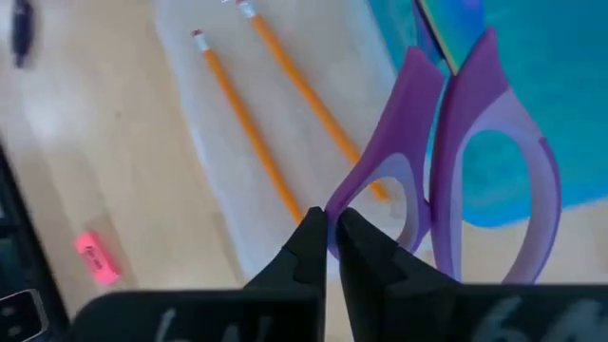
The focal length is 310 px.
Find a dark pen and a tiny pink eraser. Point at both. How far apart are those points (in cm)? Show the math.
Dark pen: at (24, 44), depth ≈ 28.5 cm
Tiny pink eraser: at (100, 262), depth ≈ 27.2 cm
Gap in the image plane ≈ 21.5 cm
Depth gap = 28.5 - 27.2 = 1.3 cm
Total distance = sqrt(gap in the image plane^2 + depth gap^2) = sqrt(21.5^2 + 1.3^2) = 21.5 cm
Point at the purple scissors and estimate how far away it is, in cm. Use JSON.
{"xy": [482, 107], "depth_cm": 8.5}
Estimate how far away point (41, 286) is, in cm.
29.2
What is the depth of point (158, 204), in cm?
25.9
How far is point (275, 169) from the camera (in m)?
0.23
